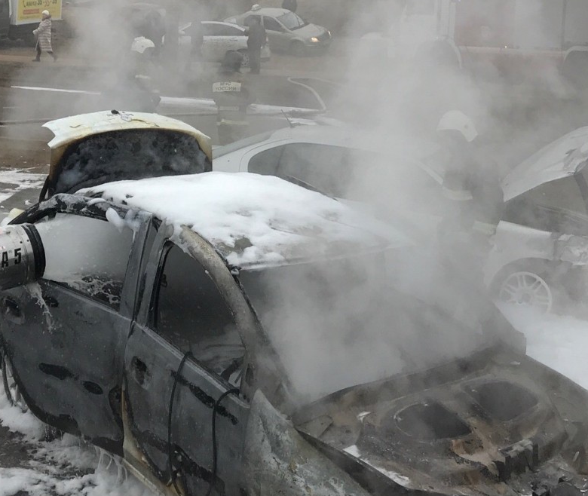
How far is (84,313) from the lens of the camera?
425 cm

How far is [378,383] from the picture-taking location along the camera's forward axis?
360cm

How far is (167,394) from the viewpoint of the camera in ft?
12.2

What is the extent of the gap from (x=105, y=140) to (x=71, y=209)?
0.80 metres

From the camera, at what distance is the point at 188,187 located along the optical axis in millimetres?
4422

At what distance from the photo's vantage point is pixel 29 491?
4237 millimetres

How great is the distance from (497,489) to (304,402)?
0.72 metres

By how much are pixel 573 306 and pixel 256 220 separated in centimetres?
382

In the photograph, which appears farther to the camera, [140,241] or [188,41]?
[188,41]

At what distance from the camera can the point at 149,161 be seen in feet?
17.9

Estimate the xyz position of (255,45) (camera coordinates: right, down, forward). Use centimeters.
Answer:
(-87, -451, 2065)

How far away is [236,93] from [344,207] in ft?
17.4

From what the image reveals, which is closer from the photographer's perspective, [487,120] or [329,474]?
[329,474]

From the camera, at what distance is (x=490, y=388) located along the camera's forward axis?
376 cm

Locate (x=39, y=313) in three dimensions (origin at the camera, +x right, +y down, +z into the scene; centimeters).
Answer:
(-124, 32, 447)

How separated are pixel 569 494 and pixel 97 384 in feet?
6.65

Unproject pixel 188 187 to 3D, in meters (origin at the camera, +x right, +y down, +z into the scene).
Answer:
(-0.51, -0.29, 4.42)

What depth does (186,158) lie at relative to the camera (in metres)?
5.57

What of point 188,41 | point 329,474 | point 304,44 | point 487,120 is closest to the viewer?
point 329,474

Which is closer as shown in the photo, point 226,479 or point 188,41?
point 226,479

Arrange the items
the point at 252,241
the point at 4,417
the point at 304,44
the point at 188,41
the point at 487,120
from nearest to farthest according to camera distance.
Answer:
the point at 252,241 < the point at 4,417 < the point at 487,120 < the point at 188,41 < the point at 304,44

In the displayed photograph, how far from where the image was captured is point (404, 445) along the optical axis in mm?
3248

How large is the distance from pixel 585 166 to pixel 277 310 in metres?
3.38
